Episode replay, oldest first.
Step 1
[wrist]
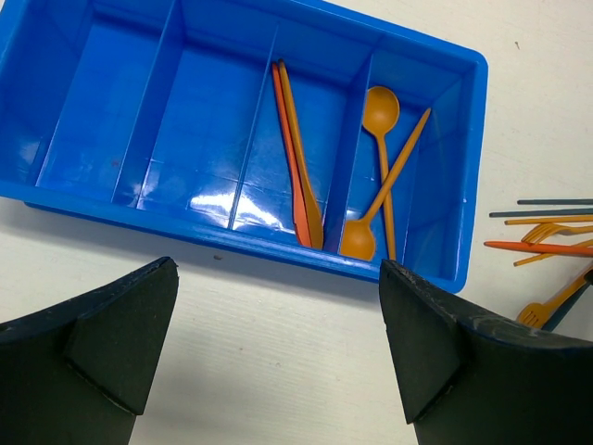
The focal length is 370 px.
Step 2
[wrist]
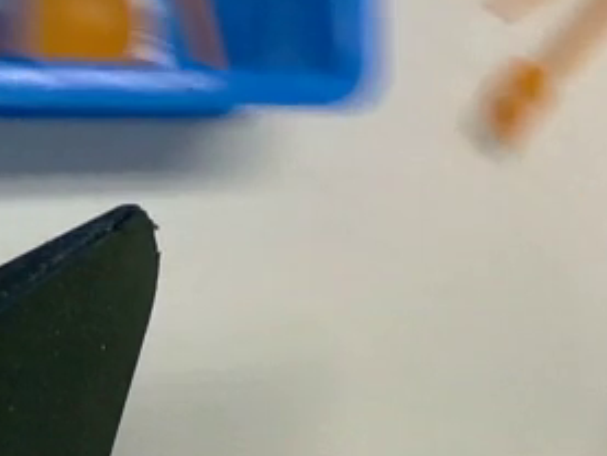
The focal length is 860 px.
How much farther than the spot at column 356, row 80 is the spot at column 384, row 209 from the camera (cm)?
9.8cm.
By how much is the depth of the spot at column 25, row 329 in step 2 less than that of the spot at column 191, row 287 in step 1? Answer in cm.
19.6cm.
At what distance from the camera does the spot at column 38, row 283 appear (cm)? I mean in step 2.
11.3cm.
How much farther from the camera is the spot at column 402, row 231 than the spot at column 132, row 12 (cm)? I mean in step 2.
6.0cm.
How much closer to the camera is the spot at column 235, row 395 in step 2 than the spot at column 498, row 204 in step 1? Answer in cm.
5.8cm.
